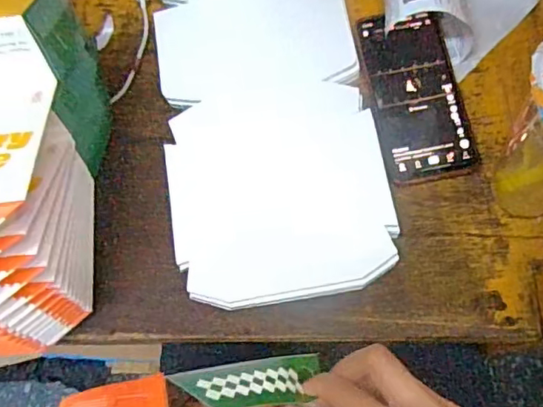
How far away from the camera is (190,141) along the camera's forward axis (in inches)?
20.01

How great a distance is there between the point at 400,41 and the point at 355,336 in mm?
268

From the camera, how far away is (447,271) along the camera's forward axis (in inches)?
17.99

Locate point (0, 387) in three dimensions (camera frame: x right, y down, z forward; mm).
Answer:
(-577, 395, 1249)

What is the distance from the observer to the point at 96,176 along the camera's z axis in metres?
0.489

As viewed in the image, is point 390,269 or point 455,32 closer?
point 390,269

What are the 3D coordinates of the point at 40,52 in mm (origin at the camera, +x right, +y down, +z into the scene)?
(-159, -105, 403)

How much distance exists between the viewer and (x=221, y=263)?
1.556ft

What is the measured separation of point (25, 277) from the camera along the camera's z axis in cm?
38.2

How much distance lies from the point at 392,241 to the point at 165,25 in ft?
0.968

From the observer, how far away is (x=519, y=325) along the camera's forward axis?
1.440 ft

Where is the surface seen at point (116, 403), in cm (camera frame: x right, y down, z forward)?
(-7.3, 9.6, 27.5)

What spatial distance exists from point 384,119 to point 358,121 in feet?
0.075

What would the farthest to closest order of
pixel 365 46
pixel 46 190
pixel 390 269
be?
pixel 365 46 → pixel 390 269 → pixel 46 190

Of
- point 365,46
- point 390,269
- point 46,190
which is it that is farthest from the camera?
point 365,46

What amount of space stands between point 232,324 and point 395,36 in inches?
11.68

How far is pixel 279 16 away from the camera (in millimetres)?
545

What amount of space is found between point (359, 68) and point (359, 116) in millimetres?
47

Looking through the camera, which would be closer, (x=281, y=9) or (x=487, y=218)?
(x=487, y=218)

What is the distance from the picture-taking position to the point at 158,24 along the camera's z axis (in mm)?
545

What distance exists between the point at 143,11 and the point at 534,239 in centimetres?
42.0

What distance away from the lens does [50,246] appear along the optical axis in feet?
1.306

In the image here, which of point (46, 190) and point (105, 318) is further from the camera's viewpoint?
point (105, 318)
